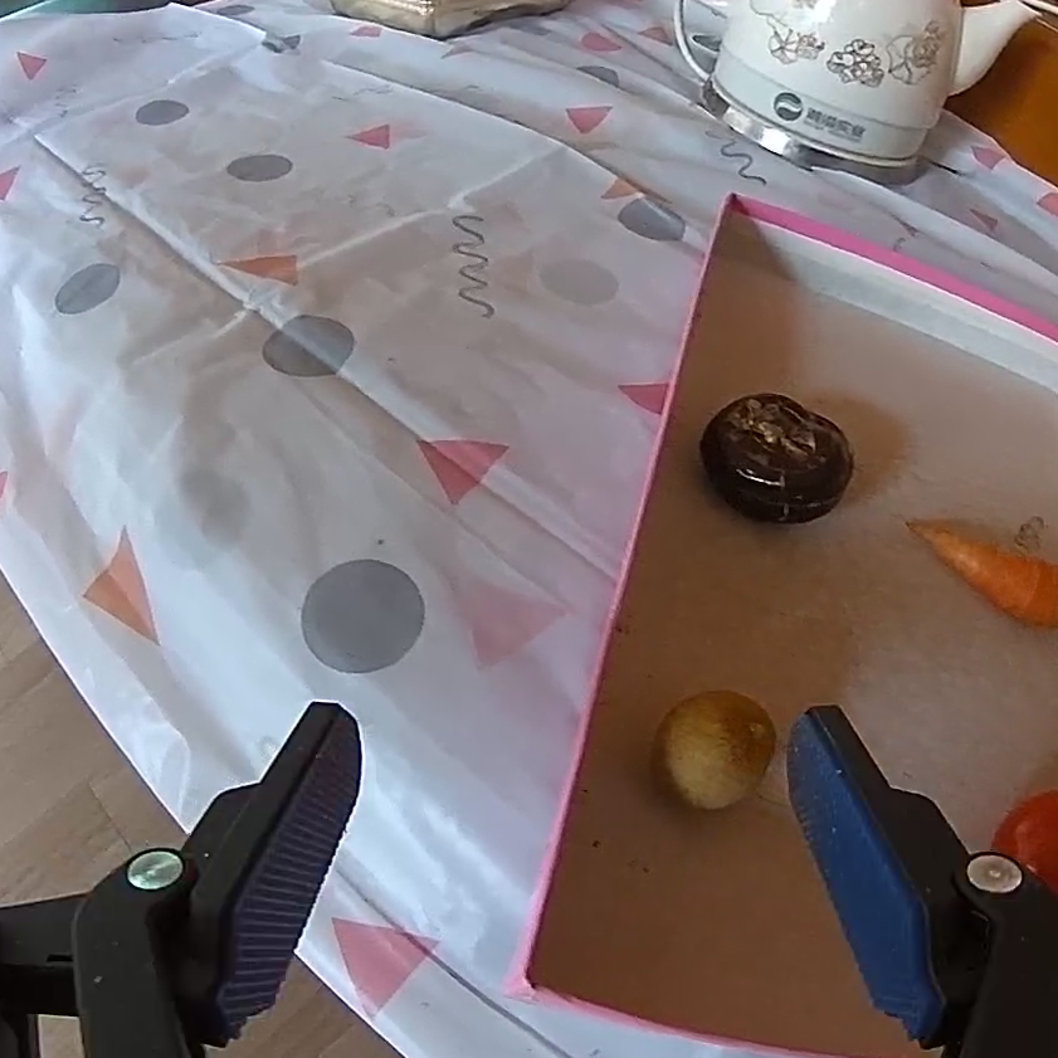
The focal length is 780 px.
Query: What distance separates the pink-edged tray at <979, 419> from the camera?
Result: 11 inches
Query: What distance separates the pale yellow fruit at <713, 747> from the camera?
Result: 6 inches
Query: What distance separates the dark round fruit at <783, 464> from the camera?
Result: 8 inches
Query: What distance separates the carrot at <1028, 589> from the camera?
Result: 8 inches
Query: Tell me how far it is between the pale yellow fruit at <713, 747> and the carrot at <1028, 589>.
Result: 5 inches
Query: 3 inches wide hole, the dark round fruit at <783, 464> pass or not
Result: yes
